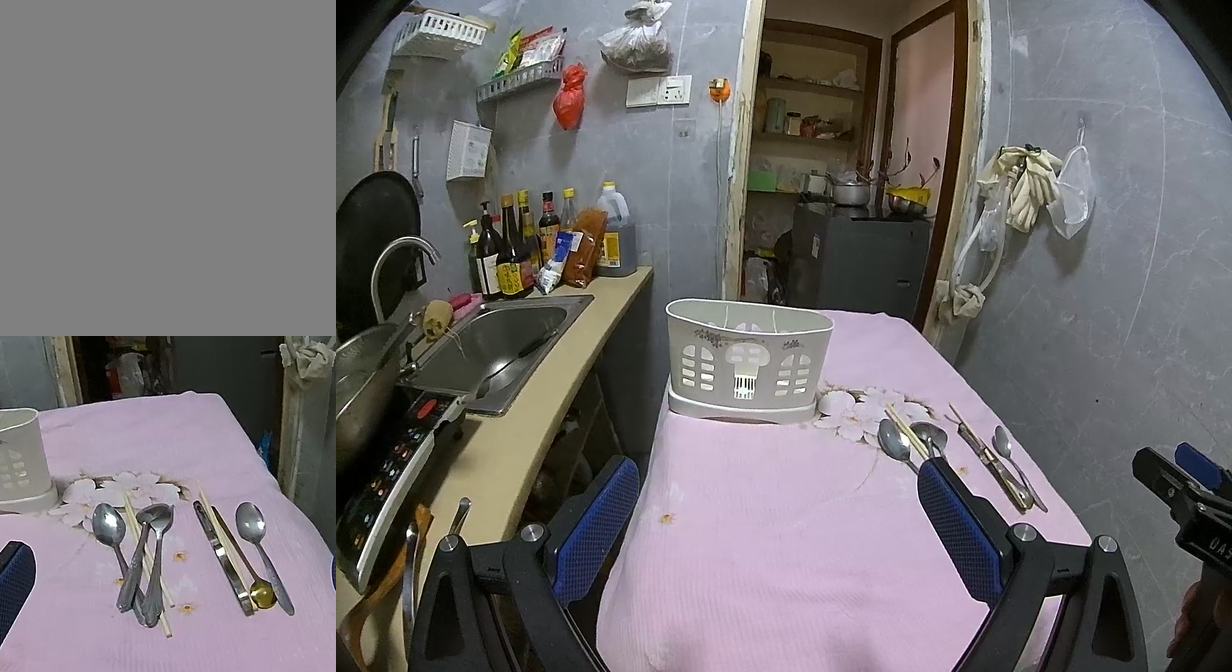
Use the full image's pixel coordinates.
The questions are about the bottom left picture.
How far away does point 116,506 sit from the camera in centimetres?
45.2

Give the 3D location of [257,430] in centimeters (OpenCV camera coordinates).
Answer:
(40.4, -32.8, 153.2)

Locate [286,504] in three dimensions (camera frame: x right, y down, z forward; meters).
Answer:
(0.150, 0.003, 0.431)

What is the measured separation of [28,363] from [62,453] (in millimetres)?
533

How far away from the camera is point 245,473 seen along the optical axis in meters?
0.49

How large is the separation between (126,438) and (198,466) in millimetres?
152

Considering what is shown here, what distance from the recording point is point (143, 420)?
638mm

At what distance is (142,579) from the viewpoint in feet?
1.16

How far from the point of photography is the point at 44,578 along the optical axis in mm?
362

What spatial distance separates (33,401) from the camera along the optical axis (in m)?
1.00

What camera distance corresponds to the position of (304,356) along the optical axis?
2.776 feet

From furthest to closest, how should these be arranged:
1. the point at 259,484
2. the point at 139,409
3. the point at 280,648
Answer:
the point at 139,409 → the point at 259,484 → the point at 280,648

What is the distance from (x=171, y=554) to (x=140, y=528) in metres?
0.06

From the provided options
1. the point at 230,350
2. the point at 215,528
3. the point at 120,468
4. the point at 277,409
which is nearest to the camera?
the point at 215,528

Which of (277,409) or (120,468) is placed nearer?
(120,468)

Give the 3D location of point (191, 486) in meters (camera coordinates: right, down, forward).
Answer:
(0.032, -0.023, 0.478)

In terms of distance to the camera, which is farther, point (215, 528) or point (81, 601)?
point (215, 528)

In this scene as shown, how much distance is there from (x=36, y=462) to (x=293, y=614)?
34.6cm

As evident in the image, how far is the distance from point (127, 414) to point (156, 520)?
318 millimetres

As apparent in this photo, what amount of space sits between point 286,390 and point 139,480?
0.79 m

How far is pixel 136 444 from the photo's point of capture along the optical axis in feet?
1.89

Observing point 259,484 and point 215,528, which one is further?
point 259,484

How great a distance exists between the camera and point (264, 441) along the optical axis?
58.28 inches
